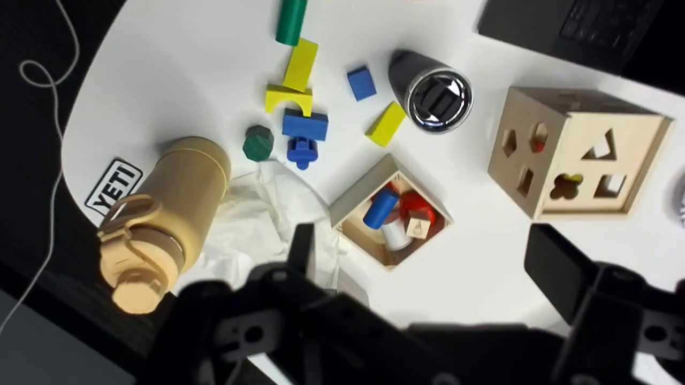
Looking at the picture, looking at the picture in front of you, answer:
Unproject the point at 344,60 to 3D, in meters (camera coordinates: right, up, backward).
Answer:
(-0.001, 0.177, -0.519)

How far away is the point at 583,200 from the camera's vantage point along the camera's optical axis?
1.683ft

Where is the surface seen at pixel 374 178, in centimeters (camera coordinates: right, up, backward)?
(4.3, 2.2, -57.8)

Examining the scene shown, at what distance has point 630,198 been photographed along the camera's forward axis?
507 mm

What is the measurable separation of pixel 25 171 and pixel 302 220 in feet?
3.946

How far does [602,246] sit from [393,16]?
576mm

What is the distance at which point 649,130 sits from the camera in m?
0.461

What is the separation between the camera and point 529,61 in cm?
54.3

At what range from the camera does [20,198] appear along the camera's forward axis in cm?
133.4

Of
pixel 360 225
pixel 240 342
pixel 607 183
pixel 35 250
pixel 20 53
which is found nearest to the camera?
pixel 240 342

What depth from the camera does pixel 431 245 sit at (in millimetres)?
690

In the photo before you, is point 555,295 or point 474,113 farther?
point 474,113

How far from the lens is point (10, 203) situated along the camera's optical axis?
4.393 ft

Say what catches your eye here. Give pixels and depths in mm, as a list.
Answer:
- small open tray (361, 195): 572 mm

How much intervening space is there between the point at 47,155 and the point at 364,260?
3.874 ft

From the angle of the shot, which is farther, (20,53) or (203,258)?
(20,53)

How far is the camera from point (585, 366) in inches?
2.89

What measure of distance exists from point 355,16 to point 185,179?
0.942 feet
